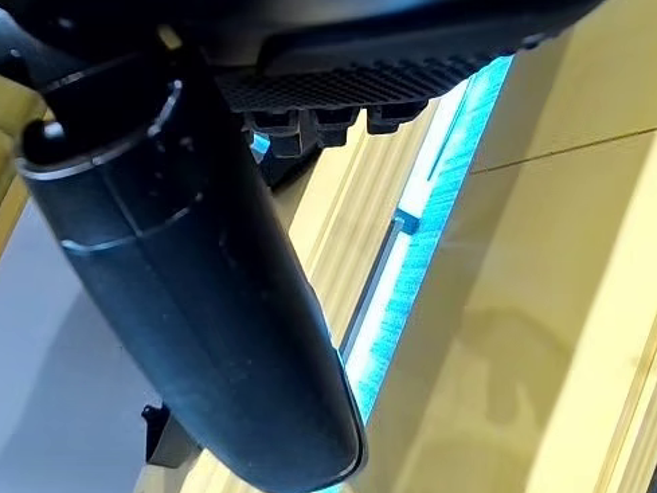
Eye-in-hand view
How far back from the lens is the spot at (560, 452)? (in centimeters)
It's roughly 42.7 centimeters from the lens.
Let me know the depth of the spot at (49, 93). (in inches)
2.1 inches, roughly.
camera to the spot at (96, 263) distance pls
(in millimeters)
Estimated at 59 millimeters.
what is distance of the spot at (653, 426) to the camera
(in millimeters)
That's 384 millimeters.
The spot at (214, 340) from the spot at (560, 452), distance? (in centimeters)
approx 47.8 centimeters
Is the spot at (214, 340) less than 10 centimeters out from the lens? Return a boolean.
True
